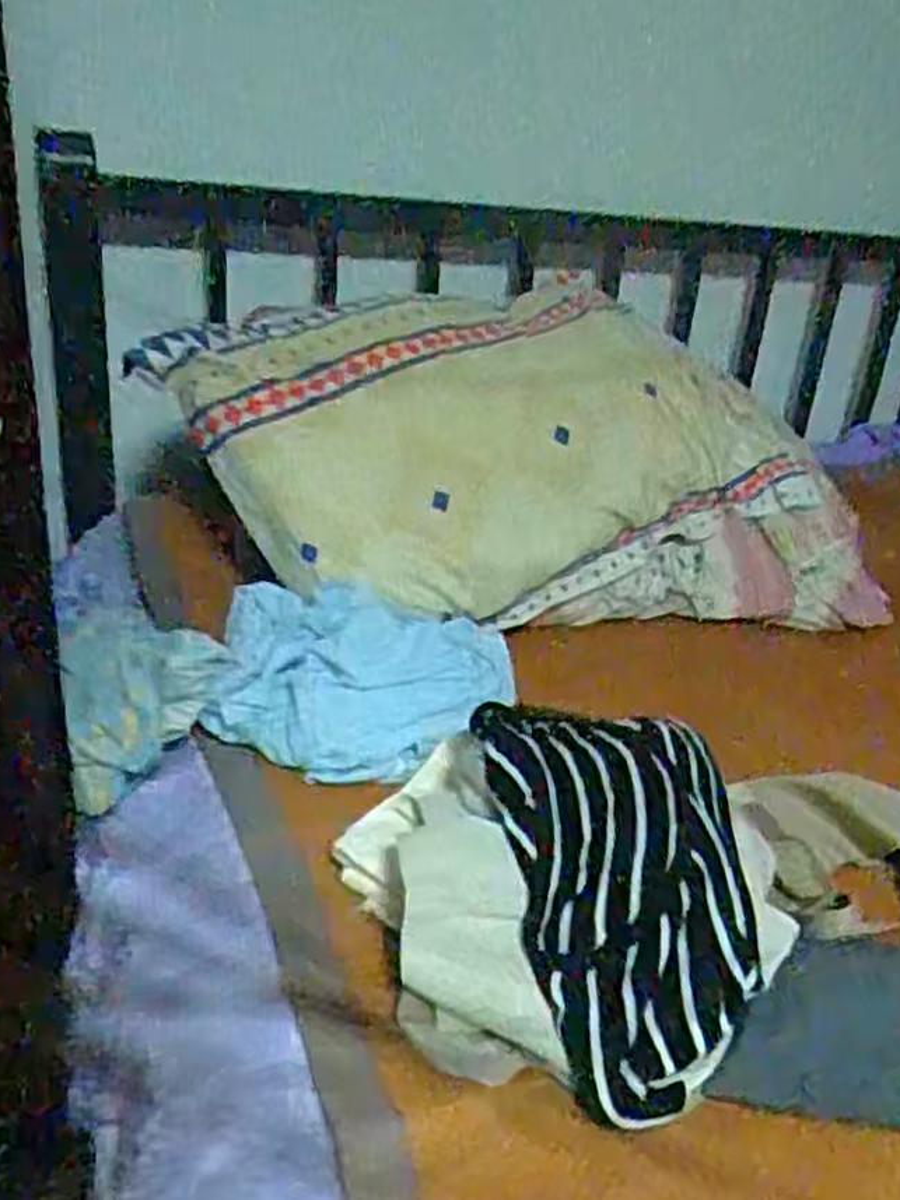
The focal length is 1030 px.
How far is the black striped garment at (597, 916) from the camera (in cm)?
66.9
